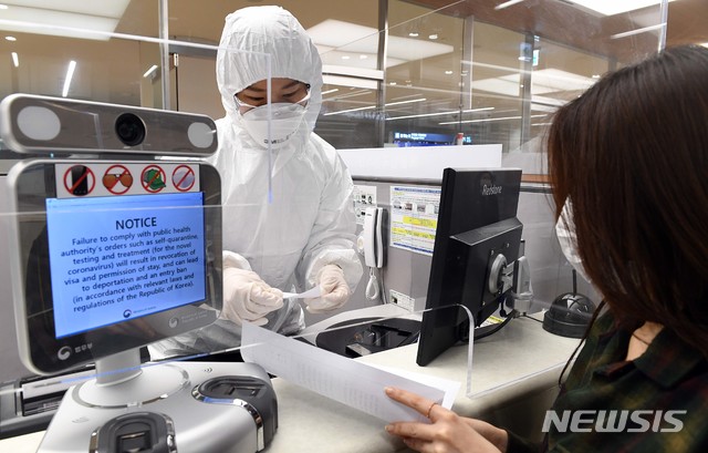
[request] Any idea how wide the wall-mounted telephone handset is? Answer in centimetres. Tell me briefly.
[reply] Best guess: 5.1 cm.
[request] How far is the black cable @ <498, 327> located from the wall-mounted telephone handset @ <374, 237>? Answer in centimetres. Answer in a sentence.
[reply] I'd say 53.6 cm.
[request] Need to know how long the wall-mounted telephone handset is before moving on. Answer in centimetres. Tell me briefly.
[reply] 16.0 cm.
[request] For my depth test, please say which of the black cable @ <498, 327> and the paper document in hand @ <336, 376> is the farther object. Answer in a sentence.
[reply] That would be the black cable.
